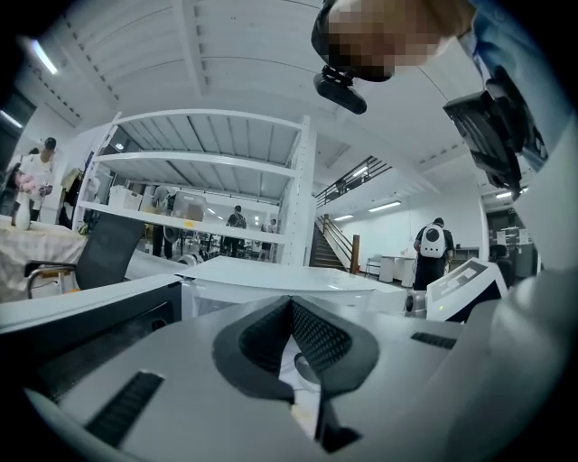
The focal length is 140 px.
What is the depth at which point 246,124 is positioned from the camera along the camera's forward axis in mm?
868

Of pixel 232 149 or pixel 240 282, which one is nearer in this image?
pixel 240 282

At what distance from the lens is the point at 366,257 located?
14.060ft

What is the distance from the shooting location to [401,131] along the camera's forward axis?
1440mm

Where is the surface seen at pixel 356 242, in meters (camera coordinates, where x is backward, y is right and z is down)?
(-3.526, 1.846, 0.308)

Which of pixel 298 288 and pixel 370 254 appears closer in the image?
pixel 298 288

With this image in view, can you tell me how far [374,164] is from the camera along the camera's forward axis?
345.9 centimetres

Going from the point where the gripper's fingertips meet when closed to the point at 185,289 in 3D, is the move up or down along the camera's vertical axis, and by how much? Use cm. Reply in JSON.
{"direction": "down", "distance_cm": 2.7}

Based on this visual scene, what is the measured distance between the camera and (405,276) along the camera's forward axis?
2699mm

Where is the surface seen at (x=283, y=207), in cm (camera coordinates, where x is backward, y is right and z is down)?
(-117.2, -5.3, -21.0)

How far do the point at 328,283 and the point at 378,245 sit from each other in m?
4.65

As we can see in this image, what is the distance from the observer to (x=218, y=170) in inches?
34.46

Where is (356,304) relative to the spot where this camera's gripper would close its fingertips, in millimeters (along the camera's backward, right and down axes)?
(-109, 116, 82)

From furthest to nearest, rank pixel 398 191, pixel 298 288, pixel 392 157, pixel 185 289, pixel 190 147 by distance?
pixel 398 191 → pixel 392 157 → pixel 190 147 → pixel 298 288 → pixel 185 289

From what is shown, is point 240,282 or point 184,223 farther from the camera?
point 184,223

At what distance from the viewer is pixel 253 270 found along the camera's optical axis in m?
0.30

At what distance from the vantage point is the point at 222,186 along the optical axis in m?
1.15

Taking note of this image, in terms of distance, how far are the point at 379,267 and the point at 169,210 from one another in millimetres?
4913

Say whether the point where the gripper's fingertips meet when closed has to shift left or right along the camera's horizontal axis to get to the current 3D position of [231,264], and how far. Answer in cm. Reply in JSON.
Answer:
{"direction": "left", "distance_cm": 15.2}

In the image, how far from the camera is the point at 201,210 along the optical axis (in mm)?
1042

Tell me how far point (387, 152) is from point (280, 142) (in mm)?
1880

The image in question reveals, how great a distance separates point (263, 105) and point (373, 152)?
1724mm

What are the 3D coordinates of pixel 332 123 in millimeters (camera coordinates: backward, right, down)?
(-1493, 581, -1444)

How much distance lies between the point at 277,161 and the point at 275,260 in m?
1.02

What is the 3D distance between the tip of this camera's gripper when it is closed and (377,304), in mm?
212

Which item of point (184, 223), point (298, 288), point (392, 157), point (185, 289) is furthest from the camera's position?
point (392, 157)

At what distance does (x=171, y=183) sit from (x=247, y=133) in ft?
3.10
